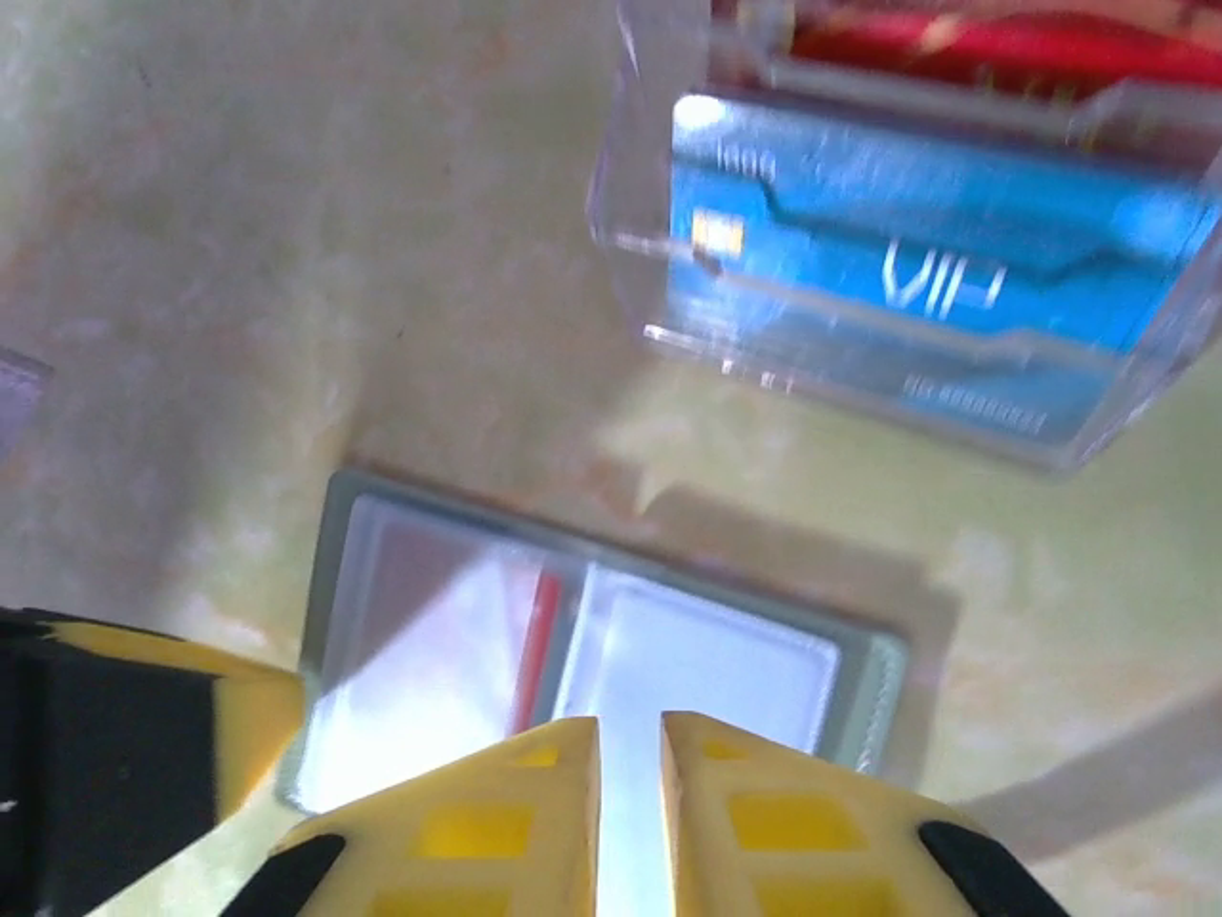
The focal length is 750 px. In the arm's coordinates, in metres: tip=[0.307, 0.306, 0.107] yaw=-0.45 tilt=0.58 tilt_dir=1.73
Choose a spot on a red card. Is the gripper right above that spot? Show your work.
Red card: at (993, 39)
Spot straight below the gripper: (756, 627)
Offset right in the picture ~ 0.049 m
Offset up in the picture ~ 0.103 m
Picture right, in the arm's axes = (cos(yaw), sin(yaw)) = (cos(-0.45), sin(-0.45)) = (0.900, -0.435)
Picture up, in the arm's axes = (-sin(yaw), cos(yaw)) = (0.435, 0.900)
Move = offset right * picture right + offset up * picture up = 0.049 * (0.900, -0.435) + 0.103 * (0.435, 0.900) = (0.089, 0.071) m
Target = tip + move = (0.307, 0.306) + (0.089, 0.071) = (0.396, 0.377) m
Length of the move = sqrt(0.089**2 + 0.071**2) = 0.114 m
Lined up (within 0.02 m)? 0.114 >= 0.02, so no
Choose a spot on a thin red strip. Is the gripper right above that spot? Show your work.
Thin red strip: at (543, 631)
Spot straight below the gripper: (756, 627)
Offset right in the picture ~ -0.053 m
Offset up in the picture ~ -0.002 m
Picture right, in the arm's axes = (cos(yaw), sin(yaw)) = (cos(-0.45), sin(-0.45)) = (0.900, -0.435)
Picture up, in the arm's axes = (-sin(yaw), cos(yaw)) = (0.435, 0.900)
Move = offset right * picture right + offset up * picture up = -0.053 * (0.900, -0.435) + (-0.002) * (0.435, 0.900) = (-0.049, 0.021) m
Target = tip + move = (0.307, 0.306) + (-0.049, 0.021) = (0.258, 0.327) m
Length of the move = sqrt((-0.049)**2 + 0.021**2) = 0.053 m
Lined up (within 0.02 m)? 0.053 >= 0.02, so no
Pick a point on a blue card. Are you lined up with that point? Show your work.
Blue card: at (917, 268)
Spot straight below the gripper: (756, 627)
Offset right in the picture ~ 0.038 m
Offset up in the picture ~ 0.071 m
Picture right, in the arm's axes = (cos(yaw), sin(yaw)) = (cos(-0.45), sin(-0.45)) = (0.900, -0.435)
Picture up, in the arm's axes = (-sin(yaw), cos(yaw)) = (0.435, 0.900)
Move = offset right * picture right + offset up * picture up = 0.038 * (0.900, -0.435) + 0.071 * (0.435, 0.900) = (0.065, 0.047) m
Target = tip + move = (0.307, 0.306) + (0.065, 0.047) = (0.372, 0.353) m
Length of the move = sqrt(0.065**2 + 0.047**2) = 0.080 m
Lined up (within 0.02 m)? 0.080 >= 0.02, so no
